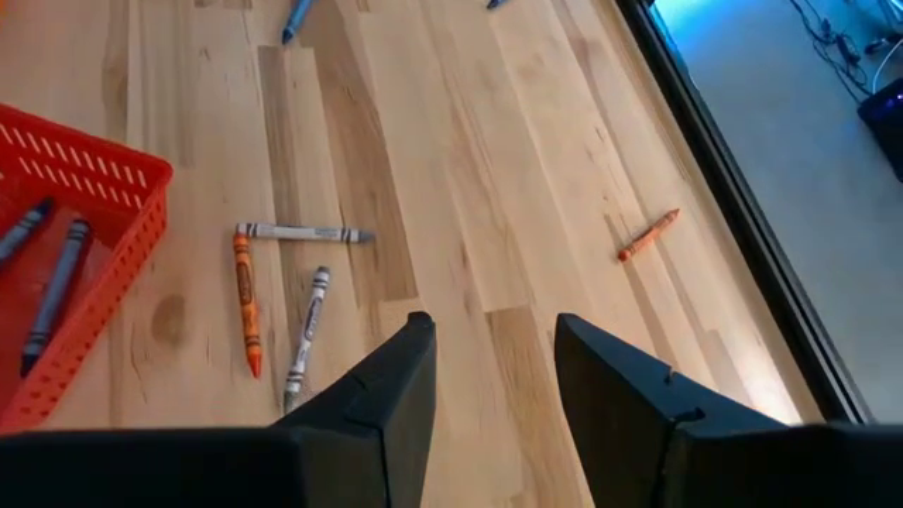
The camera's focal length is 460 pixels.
**Question:** Looking at this image, would you say the orange basket at (105, 181) sits more than 20 inches from the gripper's fingertips in a direct line?
**Answer:** nope

**Question:** Along the image's horizontal axis, which side of the grey crayon at (79, 230) do the jaws fall on?
**Answer:** right

**Question:** Do the jaws appear to the left of the reddish-orange crayon at (240, 242)?
**Answer:** nope

